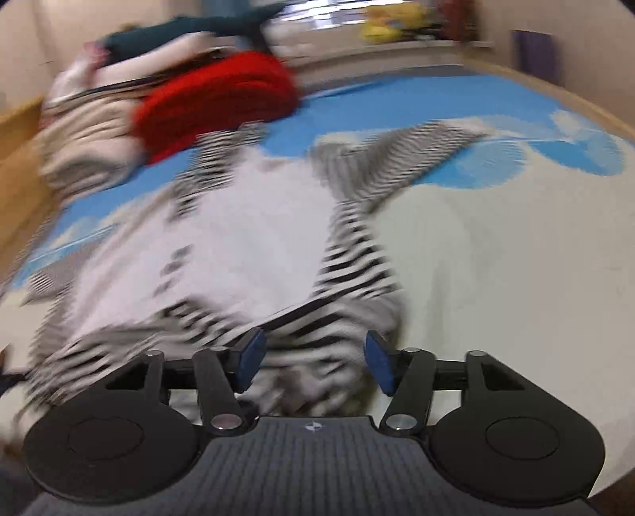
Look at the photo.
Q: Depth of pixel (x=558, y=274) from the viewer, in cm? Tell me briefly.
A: The photo places pixel (x=558, y=274) at a depth of 22.3 cm.
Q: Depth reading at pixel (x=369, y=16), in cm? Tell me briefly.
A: The range from the camera to pixel (x=369, y=16) is 108.1 cm.
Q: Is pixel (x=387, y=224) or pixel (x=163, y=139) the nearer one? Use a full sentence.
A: Of pixel (x=387, y=224) and pixel (x=163, y=139), the lower depth value goes to pixel (x=387, y=224).
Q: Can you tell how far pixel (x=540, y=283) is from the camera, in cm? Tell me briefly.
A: From the lens, pixel (x=540, y=283) is about 22.5 cm away.
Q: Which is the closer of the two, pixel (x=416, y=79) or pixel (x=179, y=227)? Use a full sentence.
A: Weighing pixel (x=416, y=79) against pixel (x=179, y=227) for camera distance, the nearer is pixel (x=179, y=227).
